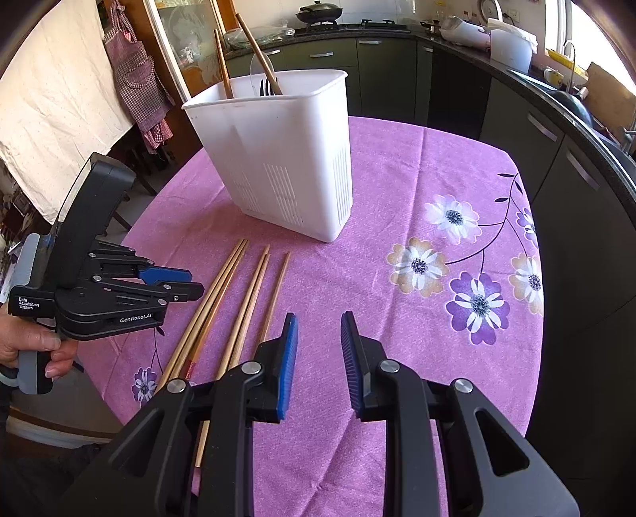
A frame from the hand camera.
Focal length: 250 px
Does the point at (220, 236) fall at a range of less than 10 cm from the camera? No
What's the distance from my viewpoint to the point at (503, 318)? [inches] 7
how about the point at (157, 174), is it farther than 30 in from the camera Yes
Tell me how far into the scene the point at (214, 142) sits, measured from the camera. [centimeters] 19
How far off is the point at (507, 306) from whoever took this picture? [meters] 0.18
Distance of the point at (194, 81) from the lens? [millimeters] 946
